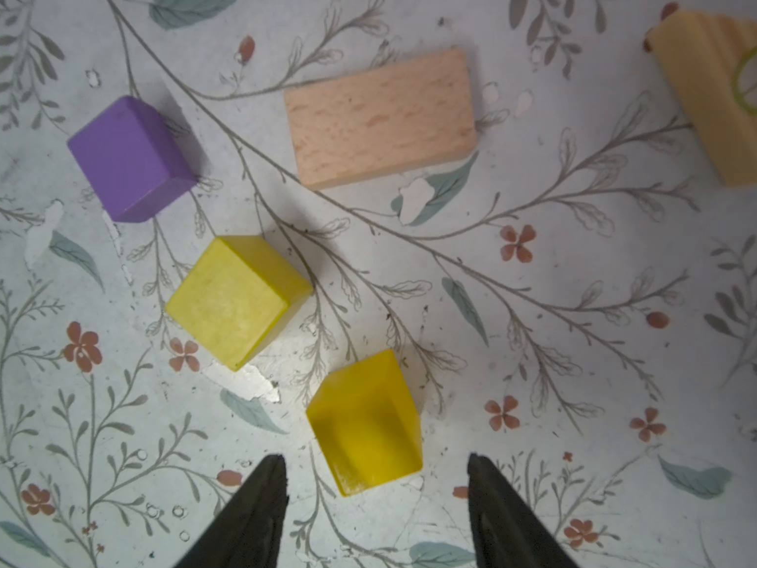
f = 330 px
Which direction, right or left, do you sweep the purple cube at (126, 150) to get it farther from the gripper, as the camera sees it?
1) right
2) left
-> 2
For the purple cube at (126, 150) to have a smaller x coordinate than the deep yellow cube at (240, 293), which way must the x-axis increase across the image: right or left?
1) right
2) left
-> 1
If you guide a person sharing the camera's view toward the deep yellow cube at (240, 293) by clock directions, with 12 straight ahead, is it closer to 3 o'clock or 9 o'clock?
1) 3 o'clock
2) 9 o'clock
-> 2
